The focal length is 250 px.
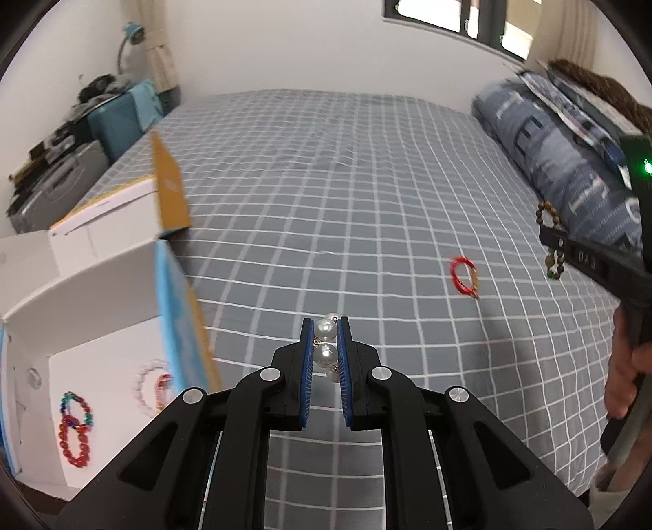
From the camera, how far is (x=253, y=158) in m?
0.59

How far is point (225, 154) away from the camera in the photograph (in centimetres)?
61.0

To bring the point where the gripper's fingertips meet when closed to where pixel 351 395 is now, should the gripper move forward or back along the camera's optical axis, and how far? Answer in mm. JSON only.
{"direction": "back", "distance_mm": 61}

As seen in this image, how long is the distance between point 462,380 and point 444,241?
0.24m

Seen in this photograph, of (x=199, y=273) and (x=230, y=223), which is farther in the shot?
(x=230, y=223)

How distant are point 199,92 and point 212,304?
3.911 feet

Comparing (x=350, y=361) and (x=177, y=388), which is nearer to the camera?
(x=350, y=361)

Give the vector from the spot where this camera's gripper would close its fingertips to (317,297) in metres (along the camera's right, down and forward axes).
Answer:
(-0.009, 0.003, 0.187)

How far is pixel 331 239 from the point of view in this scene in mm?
394

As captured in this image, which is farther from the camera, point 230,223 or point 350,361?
point 230,223

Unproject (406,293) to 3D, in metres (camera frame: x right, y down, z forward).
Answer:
(0.111, 0.035, 0.327)

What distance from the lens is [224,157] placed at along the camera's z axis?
597 mm

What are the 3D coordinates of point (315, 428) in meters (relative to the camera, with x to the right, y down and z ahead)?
(-0.009, 0.162, 0.215)

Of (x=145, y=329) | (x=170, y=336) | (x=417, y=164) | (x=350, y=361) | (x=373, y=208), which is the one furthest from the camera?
(x=417, y=164)

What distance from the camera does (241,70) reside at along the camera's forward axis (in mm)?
828

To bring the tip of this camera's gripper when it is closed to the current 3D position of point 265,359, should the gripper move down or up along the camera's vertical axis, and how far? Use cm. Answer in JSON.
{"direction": "down", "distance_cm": 6.7}

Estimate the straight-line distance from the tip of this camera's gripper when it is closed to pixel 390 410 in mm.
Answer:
74

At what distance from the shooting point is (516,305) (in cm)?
31.0

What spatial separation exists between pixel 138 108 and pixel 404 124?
109.8 centimetres

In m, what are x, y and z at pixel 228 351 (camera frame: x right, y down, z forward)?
(-0.111, 0.096, 0.263)

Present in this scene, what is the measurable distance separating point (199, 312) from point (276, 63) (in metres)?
1.08

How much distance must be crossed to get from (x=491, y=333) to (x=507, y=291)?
9.8cm

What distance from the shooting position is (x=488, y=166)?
650 mm

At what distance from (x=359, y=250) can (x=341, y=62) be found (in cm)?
93.9

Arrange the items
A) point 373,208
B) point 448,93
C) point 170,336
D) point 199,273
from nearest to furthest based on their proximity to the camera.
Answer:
point 170,336 < point 199,273 < point 373,208 < point 448,93

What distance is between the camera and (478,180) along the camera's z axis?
0.58 meters

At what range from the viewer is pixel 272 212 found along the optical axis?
0.44 metres
